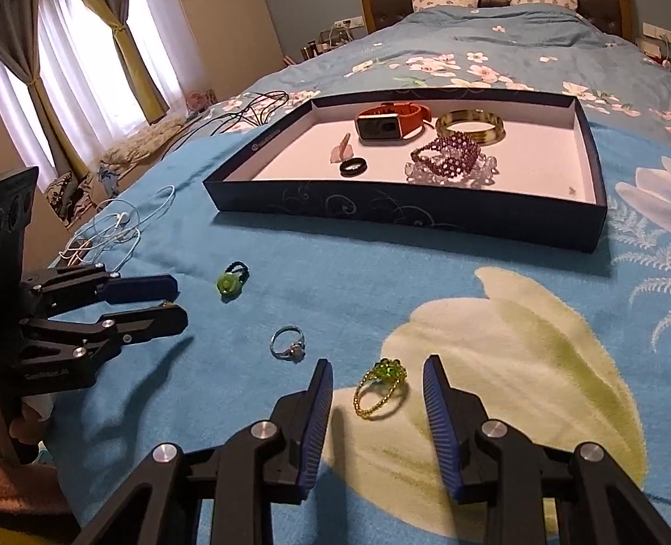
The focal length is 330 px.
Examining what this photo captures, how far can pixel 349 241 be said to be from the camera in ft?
0.668

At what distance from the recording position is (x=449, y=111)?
0.292 meters

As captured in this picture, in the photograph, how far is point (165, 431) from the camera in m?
0.145

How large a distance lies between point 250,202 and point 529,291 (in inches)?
8.30

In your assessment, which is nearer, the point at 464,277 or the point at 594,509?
the point at 594,509

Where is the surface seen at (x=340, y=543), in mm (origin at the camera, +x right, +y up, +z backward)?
(-2, -96, -90)

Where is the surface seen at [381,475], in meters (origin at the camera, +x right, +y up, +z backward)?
(0.015, -0.074, -0.105)

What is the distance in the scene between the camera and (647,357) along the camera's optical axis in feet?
0.302

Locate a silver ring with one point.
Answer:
[287, 342]

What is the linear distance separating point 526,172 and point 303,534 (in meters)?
0.251

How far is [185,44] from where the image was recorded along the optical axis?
76.60 inches

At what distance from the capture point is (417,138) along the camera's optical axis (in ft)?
0.910

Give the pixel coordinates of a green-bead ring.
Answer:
(230, 280)

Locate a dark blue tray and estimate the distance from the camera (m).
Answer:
(411, 220), 0.193 m

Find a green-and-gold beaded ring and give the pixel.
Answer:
[380,389]

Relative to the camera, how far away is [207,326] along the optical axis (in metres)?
0.190

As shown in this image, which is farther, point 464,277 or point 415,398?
point 464,277

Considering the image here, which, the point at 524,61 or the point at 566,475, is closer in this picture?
the point at 566,475

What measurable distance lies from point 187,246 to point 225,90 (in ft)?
8.522

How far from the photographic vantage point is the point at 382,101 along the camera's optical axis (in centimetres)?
32.7
